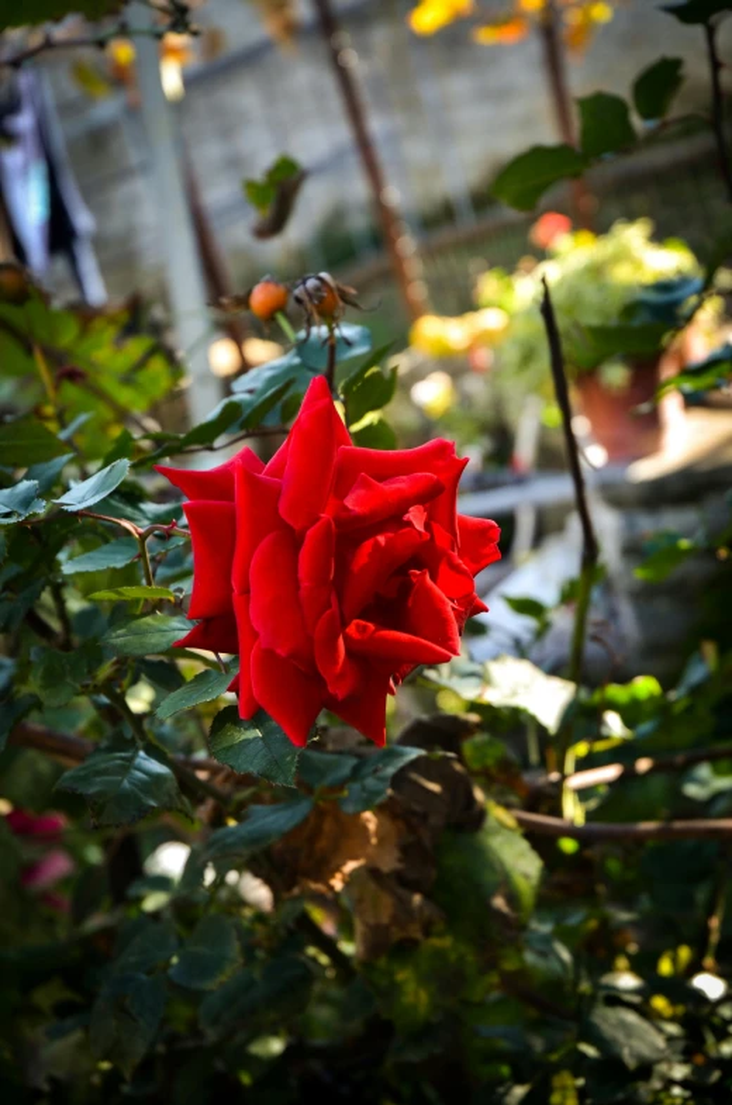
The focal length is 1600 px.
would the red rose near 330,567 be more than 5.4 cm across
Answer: Yes.
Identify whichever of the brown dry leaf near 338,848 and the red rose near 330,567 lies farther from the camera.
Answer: The brown dry leaf.
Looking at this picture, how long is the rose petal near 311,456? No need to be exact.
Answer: Approximately 4 cm.
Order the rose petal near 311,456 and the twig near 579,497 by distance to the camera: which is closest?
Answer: The rose petal.
